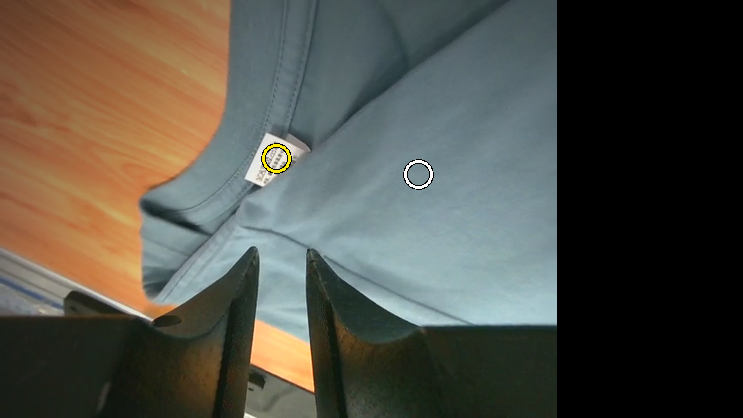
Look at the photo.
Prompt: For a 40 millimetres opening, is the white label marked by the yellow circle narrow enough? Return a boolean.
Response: True

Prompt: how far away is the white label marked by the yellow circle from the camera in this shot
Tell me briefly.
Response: Close to 150 millimetres.

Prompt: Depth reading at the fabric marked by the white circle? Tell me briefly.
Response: 142 millimetres, roughly.

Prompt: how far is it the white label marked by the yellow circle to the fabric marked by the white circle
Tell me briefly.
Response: About 61 millimetres apart.

